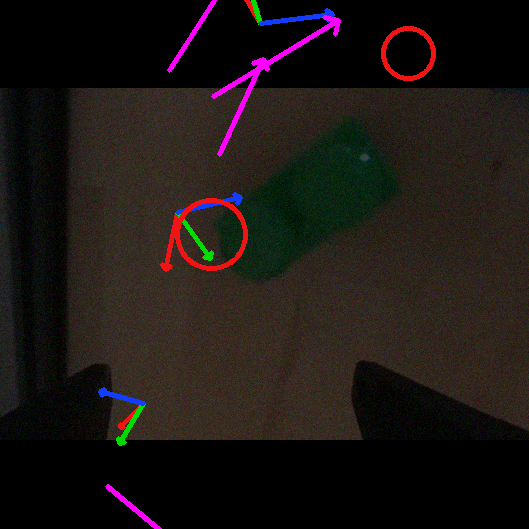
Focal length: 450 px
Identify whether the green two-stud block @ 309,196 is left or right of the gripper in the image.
To bring the tool in line with the green two-stud block @ 309,196, nudge it right.

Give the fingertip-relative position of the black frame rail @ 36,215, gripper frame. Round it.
Your fingertips get to the black frame rail @ 36,215 if you move the hand 0.08m left, 0.02m up and 0.10m forward.

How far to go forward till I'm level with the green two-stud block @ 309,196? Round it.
For the fingertips to be even with the green two-stud block @ 309,196, the arm must advance 0.04m.

